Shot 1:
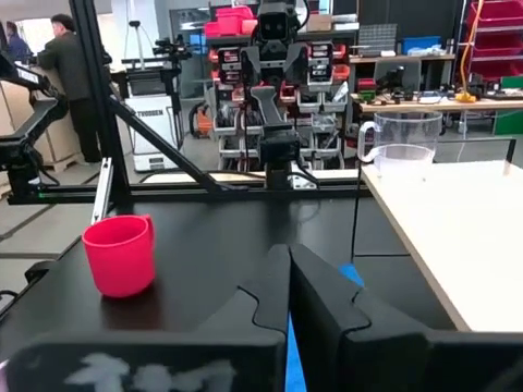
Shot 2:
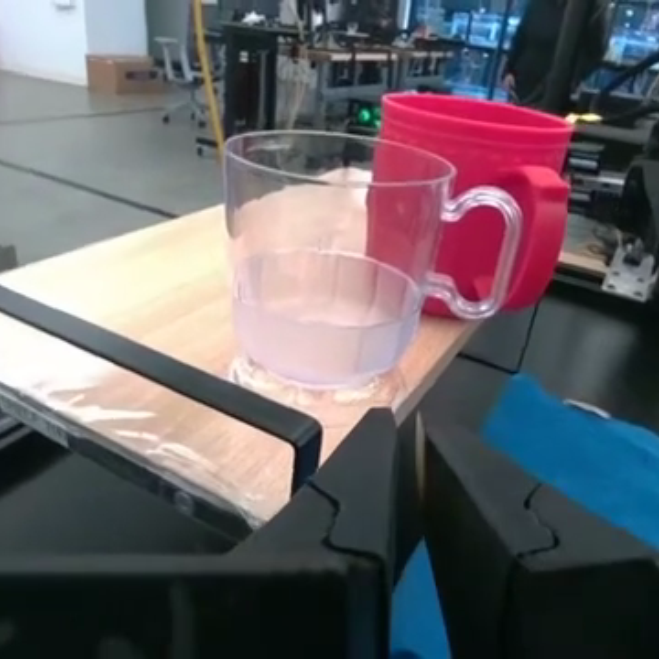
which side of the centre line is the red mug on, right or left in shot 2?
right
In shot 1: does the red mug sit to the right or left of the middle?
left
